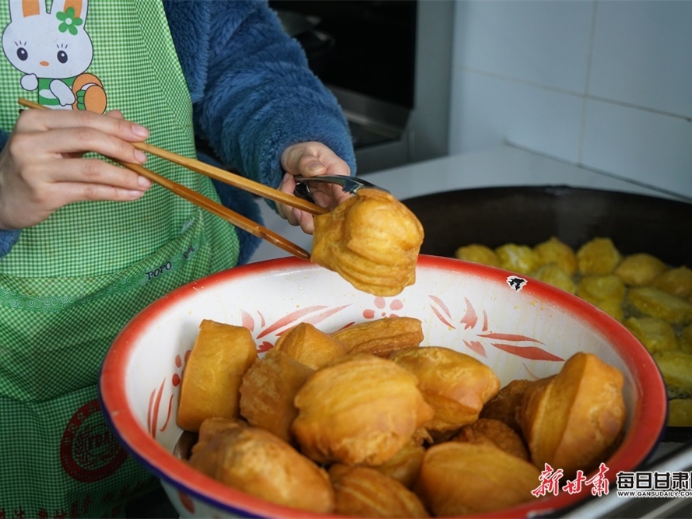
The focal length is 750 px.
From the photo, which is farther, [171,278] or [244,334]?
[171,278]

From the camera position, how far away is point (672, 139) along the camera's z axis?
1.30 m

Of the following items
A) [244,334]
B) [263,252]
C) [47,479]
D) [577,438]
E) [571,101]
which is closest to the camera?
[577,438]

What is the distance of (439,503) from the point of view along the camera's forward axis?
1.54ft

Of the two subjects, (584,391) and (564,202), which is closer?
(584,391)

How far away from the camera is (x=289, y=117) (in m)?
0.93

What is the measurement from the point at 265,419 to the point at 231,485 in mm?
88

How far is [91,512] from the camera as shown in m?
0.94

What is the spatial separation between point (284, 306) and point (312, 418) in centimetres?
22

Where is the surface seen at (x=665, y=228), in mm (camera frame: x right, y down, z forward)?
(503, -49, 1185)

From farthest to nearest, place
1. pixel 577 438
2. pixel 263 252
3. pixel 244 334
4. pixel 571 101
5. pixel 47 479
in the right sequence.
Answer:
pixel 571 101
pixel 263 252
pixel 47 479
pixel 244 334
pixel 577 438

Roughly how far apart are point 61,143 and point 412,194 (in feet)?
2.76

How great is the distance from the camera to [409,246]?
599mm

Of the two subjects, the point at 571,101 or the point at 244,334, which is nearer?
the point at 244,334

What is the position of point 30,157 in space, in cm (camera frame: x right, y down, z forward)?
(-25, -8, 60)

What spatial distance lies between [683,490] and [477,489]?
4.6 inches

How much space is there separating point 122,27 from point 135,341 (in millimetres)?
428

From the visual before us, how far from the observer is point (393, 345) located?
0.64m

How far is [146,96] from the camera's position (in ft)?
2.82

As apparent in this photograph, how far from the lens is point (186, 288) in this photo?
0.62 m

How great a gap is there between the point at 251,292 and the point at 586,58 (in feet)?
3.27

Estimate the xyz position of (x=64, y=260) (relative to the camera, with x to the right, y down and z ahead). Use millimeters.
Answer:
(-315, 1, 830)

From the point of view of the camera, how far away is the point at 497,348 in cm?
67
